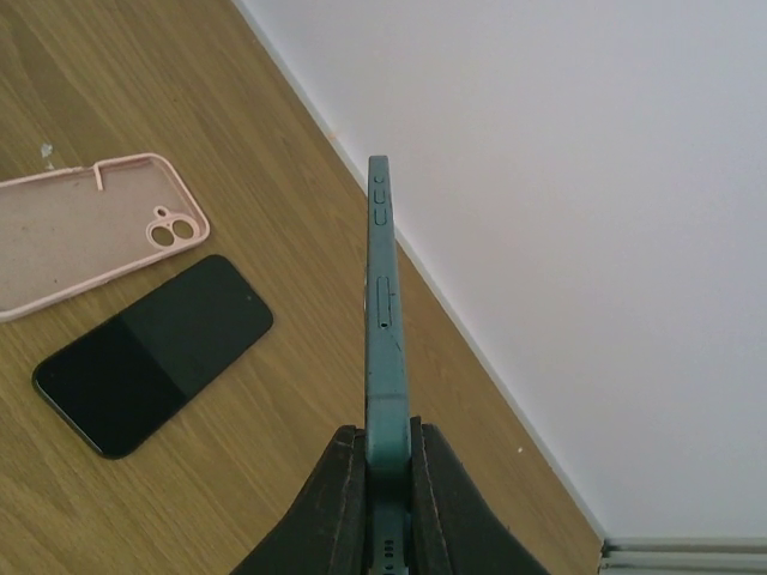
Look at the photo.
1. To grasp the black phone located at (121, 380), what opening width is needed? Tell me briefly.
70 mm, roughly.
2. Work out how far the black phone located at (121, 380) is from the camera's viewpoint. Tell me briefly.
Close to 279 mm.
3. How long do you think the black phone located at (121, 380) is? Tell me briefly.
About 146 mm, I think.
